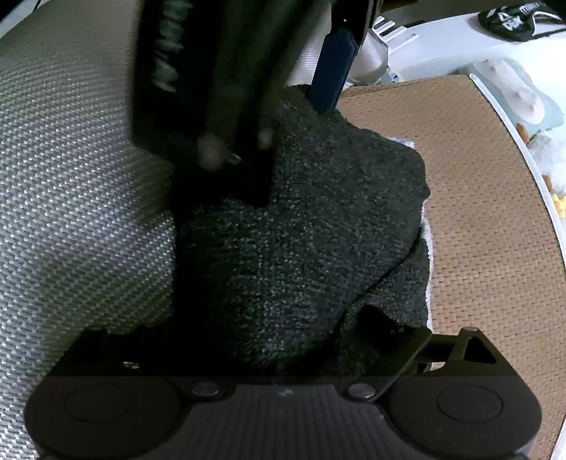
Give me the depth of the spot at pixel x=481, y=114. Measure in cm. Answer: Close to 44.4 cm.
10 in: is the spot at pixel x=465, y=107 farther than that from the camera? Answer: Yep
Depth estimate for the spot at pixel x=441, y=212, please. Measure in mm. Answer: I'd say 442 mm.
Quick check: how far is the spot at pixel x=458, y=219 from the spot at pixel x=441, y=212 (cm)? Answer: My estimate is 3.6 cm.
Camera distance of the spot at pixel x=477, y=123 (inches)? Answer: The spot at pixel x=477, y=123 sits about 17.6 in away.
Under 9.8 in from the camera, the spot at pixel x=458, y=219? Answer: Nope
